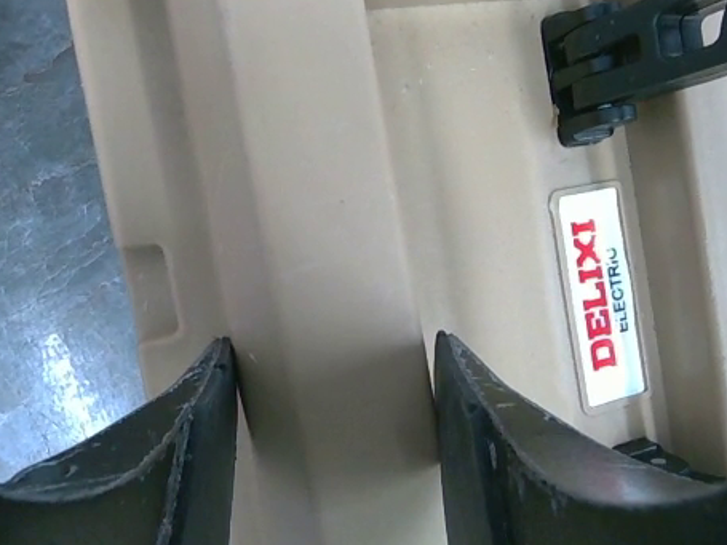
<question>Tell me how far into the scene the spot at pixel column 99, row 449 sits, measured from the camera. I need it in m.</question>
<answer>0.08m</answer>
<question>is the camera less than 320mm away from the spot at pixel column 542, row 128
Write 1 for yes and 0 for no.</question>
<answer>1</answer>
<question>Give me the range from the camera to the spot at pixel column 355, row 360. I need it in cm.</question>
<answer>13cm</answer>
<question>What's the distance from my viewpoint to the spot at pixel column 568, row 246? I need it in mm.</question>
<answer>170mm</answer>
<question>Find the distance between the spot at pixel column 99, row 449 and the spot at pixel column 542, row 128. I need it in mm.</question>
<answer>133mm</answer>
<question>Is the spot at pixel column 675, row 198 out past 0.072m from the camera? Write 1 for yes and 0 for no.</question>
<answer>1</answer>
